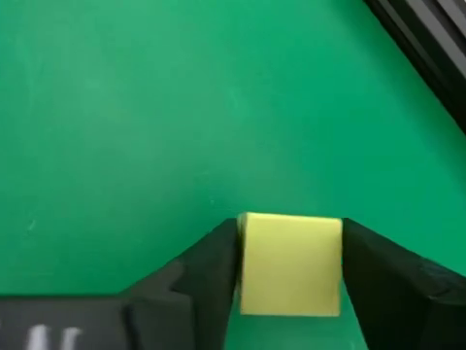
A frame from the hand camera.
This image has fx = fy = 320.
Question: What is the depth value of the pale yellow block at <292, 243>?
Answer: 0.095 metres

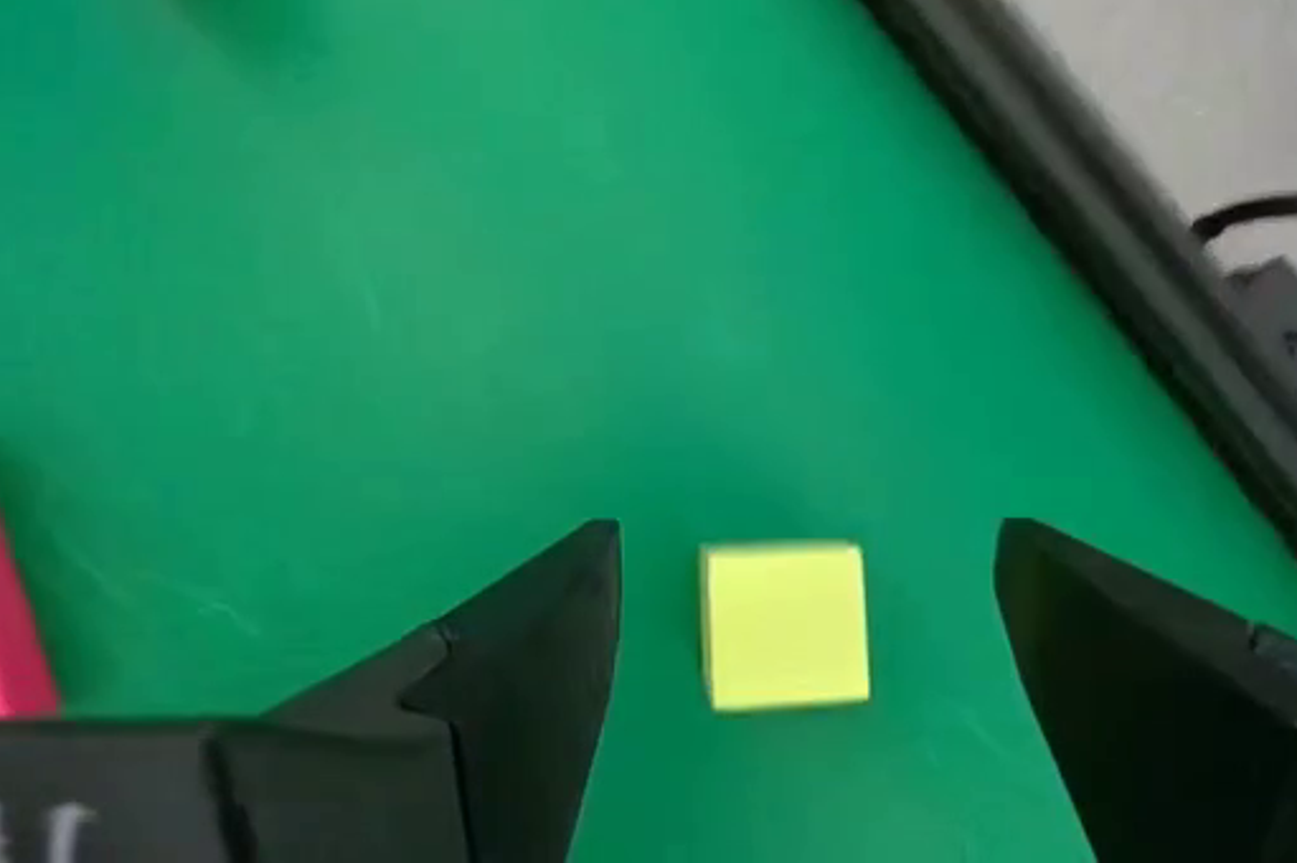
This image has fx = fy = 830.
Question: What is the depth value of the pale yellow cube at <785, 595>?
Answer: 0.155 metres

